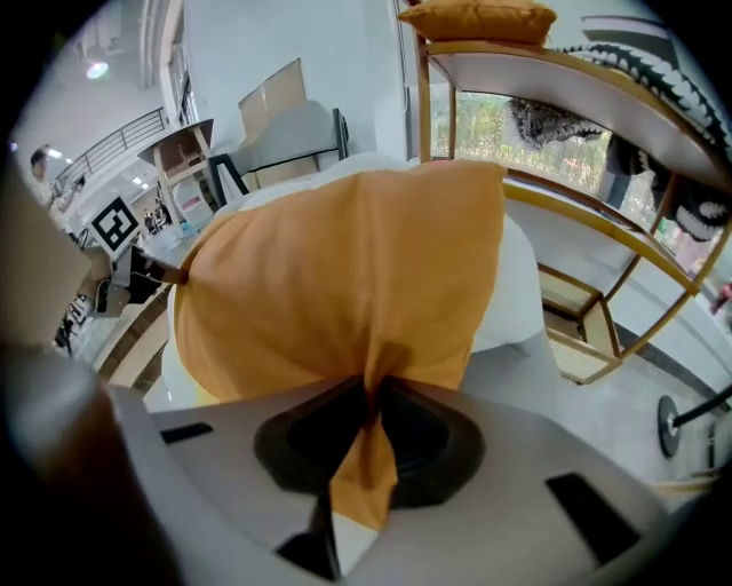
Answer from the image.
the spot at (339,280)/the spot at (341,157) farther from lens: the spot at (341,157)
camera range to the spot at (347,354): 4.1 inches
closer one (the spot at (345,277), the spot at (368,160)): the spot at (345,277)
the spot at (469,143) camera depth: 21.3 inches
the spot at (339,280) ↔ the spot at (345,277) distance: 0.2 inches
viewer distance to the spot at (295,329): 4.2 inches
